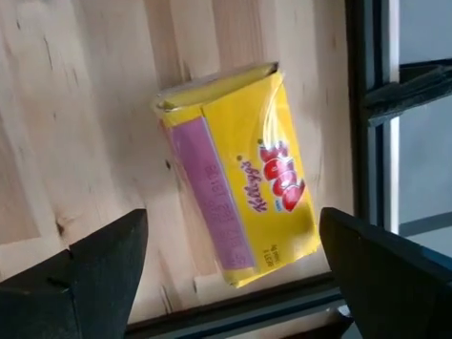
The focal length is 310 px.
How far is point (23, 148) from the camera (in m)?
0.20
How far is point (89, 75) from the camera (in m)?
0.20
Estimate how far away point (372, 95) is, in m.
0.22
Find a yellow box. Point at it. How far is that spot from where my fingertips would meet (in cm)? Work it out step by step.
Where the fingertips would meet: pixel (238, 220), depth ≈ 10.9 cm
Yellow box: pixel (224, 115), depth ≈ 9.5 cm
Ahead = object depth - fingertip depth = 9.5 - 10.9 = -1.4 cm
Right of the fingertips ≈ -0.6 cm
Down from the fingertips ≈ -3.4 cm
Distance = sqrt(ahead^2 + right^2 + down^2) = sqrt((-1.4)^2 + (-0.6)^2 + (-3.4)^2) = 3.7 cm
